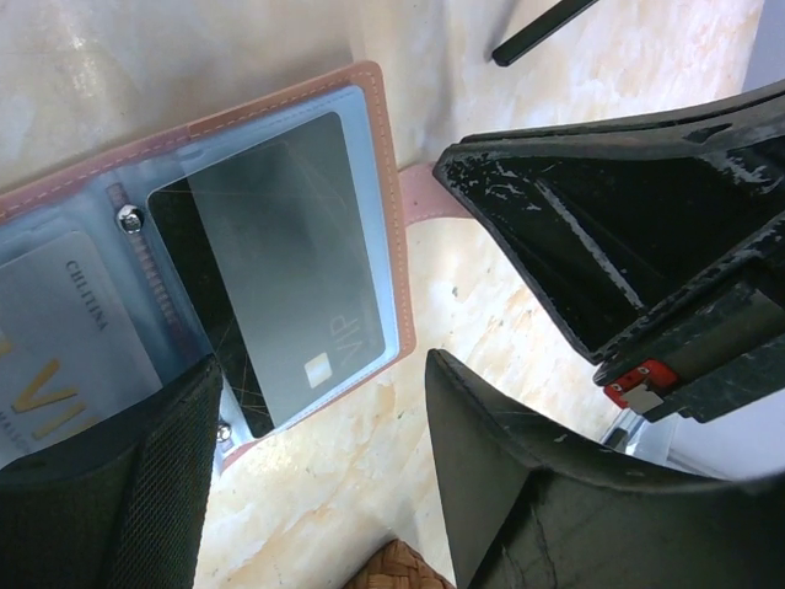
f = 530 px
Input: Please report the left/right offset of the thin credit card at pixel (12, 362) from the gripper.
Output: That's 2.5 in left.
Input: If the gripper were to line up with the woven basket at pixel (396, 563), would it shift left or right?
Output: Right, no doubt.
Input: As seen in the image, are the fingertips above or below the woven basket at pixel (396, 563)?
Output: The fingertips appear above the woven basket at pixel (396, 563) in the image.
